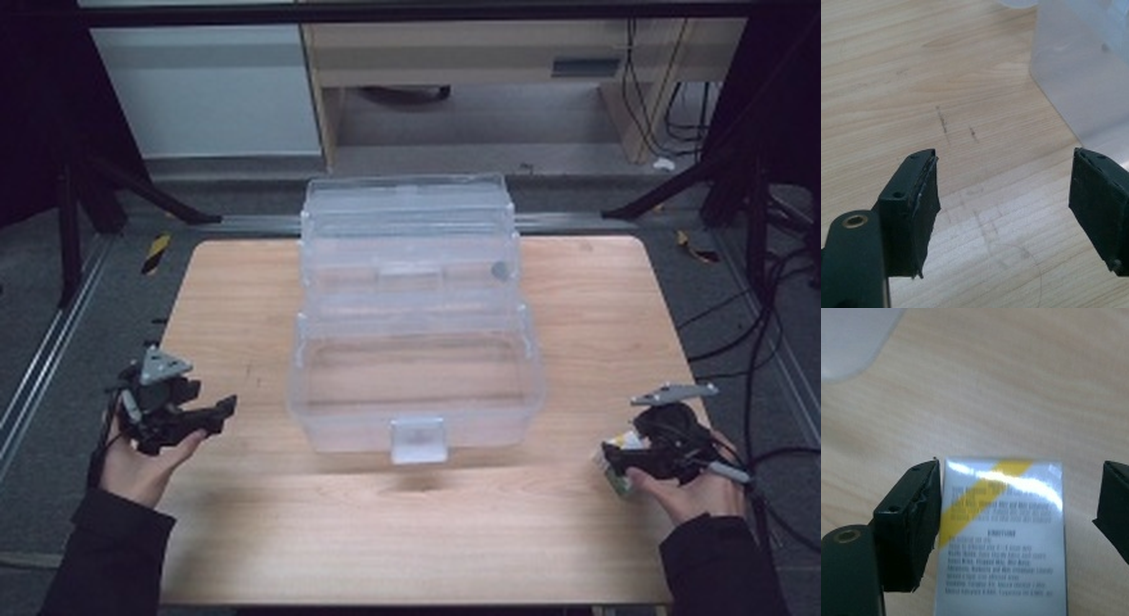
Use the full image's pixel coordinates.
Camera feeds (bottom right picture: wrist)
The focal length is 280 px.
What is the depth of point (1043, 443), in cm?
15.9
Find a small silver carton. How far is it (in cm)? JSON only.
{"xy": [1001, 525], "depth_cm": 10.0}
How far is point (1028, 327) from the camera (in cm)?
18.0
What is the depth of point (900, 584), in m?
0.070
